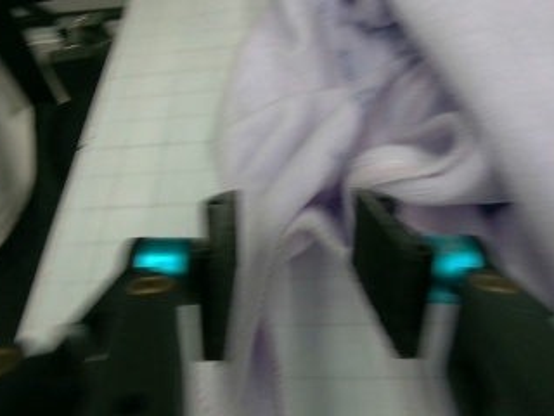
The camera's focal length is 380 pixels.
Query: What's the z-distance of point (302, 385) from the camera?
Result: 136 millimeters
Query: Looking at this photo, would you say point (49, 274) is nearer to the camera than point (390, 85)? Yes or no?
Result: yes
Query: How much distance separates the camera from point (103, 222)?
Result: 177 millimeters
